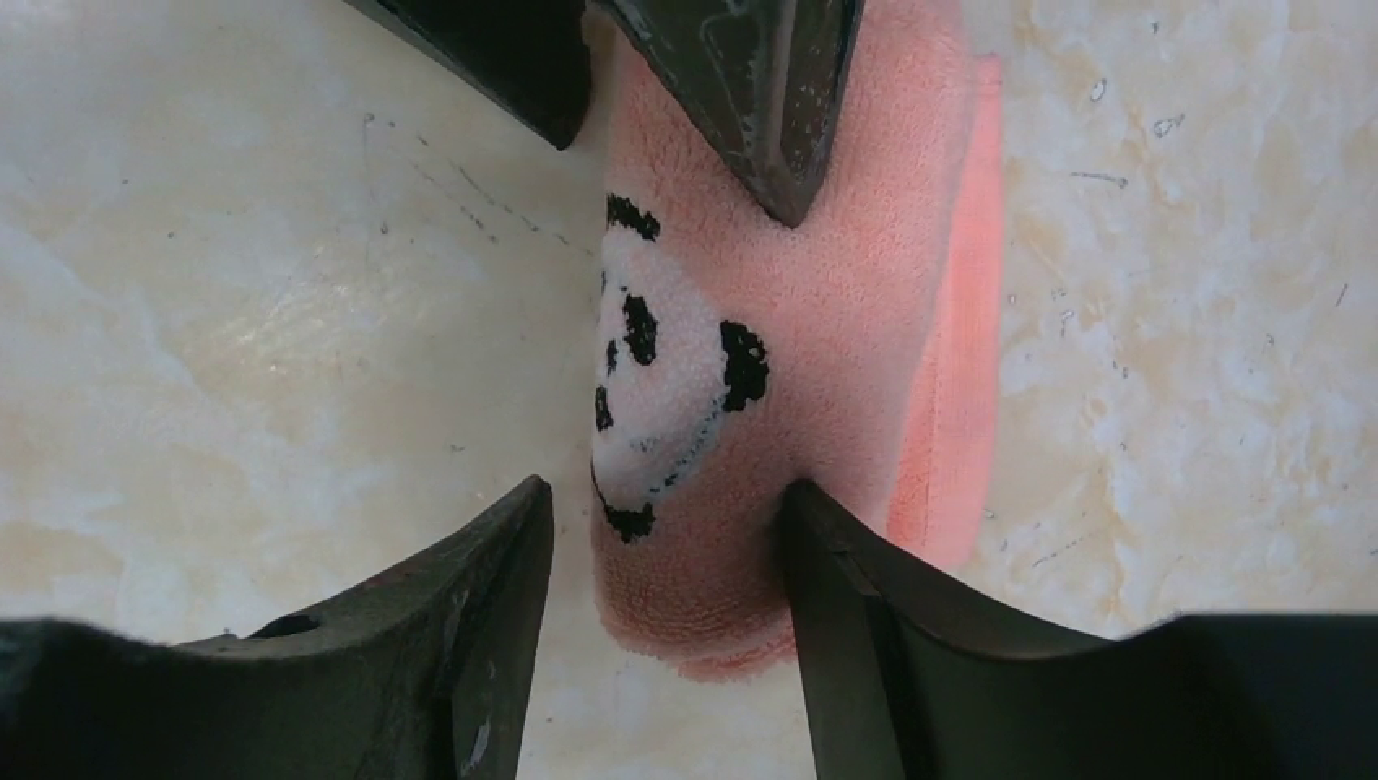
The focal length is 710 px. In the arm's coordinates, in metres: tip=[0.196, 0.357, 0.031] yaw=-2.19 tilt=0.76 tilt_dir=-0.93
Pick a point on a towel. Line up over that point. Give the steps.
Towel: at (801, 342)
Going straight down, the gripper lands at: (670, 491)
Error right in the image: about 0.018 m
Error up in the image: about 0.034 m
Image right, in the arm's axes = (cos(yaw), sin(yaw)) = (cos(-2.19), sin(-2.19)) = (-0.580, -0.814)
Image up, in the arm's axes = (-sin(yaw), cos(yaw)) = (0.814, -0.580)
Move = error right * image right + error up * image up = 0.018 * (-0.580, -0.814) + 0.034 * (0.814, -0.580) = (0.017, -0.034) m
New position = tip + move = (0.196, 0.357) + (0.017, -0.034) = (0.213, 0.323) m
Distance to move = sqrt(0.017^2 + (-0.034)^2) = 0.038 m
Lined up to begin with (within 0.02 m)? 0.038 >= 0.02, so no
